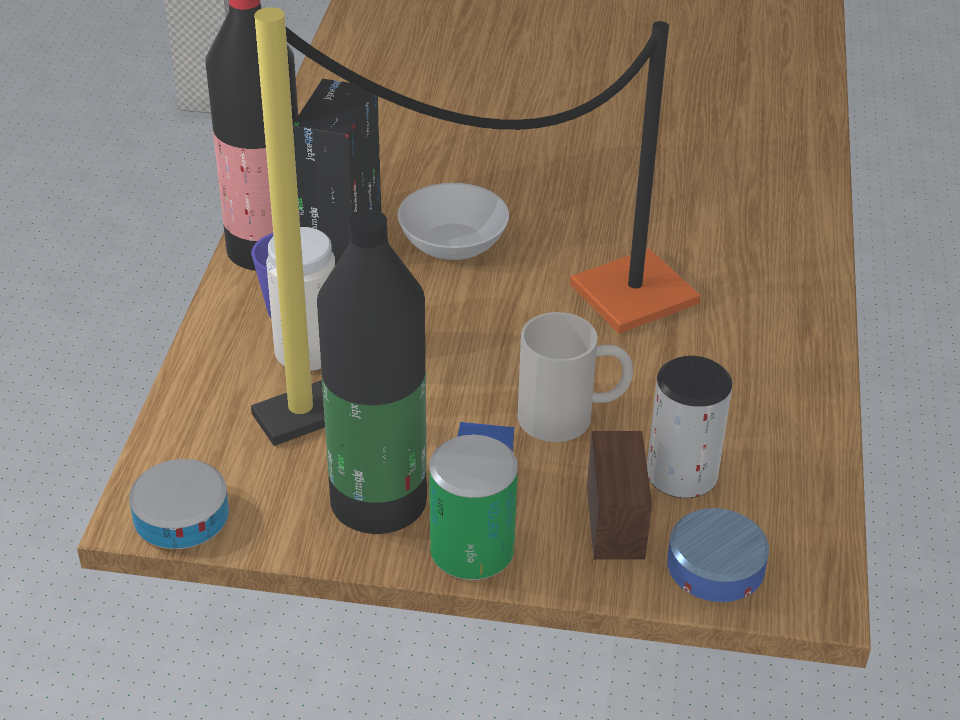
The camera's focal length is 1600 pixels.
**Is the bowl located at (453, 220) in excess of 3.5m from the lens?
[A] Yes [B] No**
[B]

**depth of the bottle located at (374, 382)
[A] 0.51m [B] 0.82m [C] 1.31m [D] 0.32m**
[C]

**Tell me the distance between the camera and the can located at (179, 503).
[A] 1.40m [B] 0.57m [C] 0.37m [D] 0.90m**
[A]

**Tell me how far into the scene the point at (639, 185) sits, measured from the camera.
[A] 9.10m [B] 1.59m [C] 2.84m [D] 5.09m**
[B]

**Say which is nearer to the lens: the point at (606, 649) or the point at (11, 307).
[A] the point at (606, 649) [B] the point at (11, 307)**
[A]

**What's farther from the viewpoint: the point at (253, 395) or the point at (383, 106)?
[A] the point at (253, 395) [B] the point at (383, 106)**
[B]

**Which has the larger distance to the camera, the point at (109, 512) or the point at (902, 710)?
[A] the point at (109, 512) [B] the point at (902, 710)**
[B]

